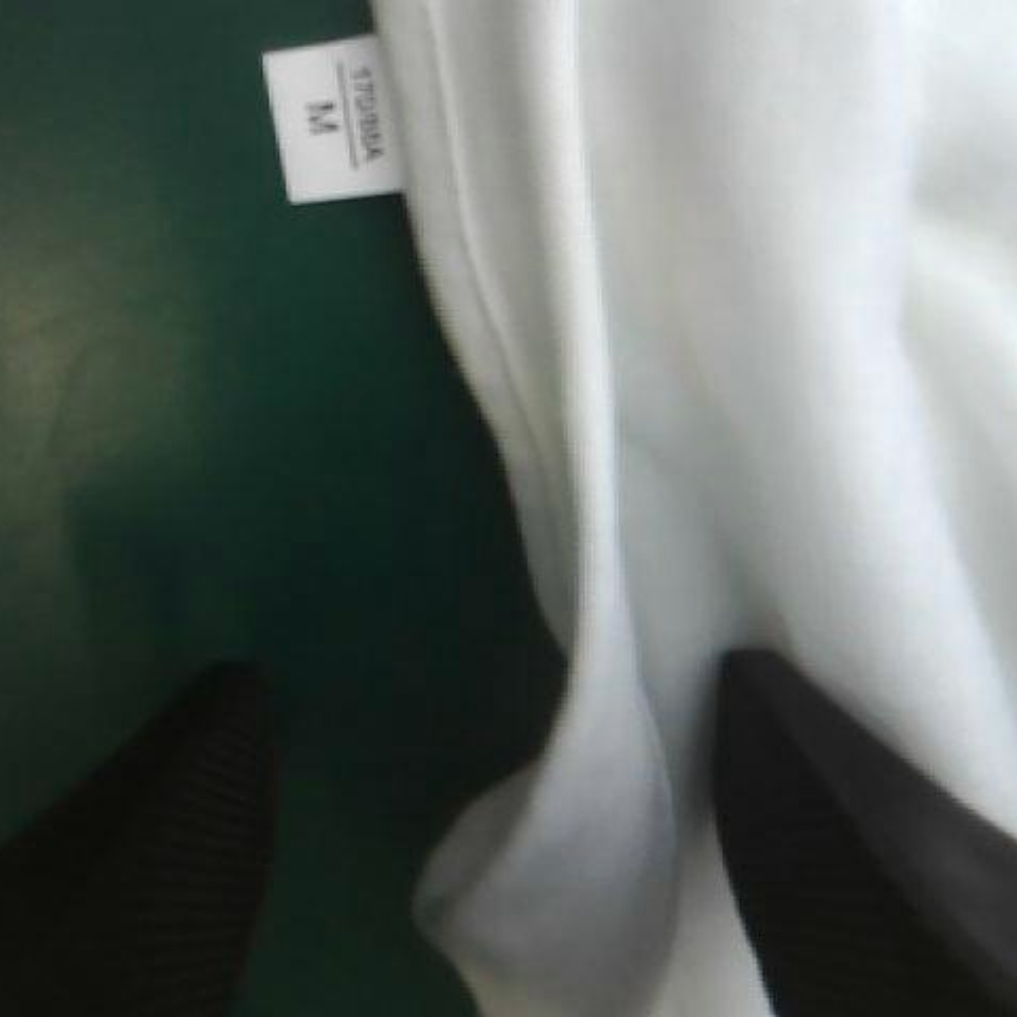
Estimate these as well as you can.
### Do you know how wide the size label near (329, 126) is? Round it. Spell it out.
one centimetre

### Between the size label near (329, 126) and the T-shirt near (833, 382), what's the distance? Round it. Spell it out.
six centimetres

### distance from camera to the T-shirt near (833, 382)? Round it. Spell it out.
eleven centimetres

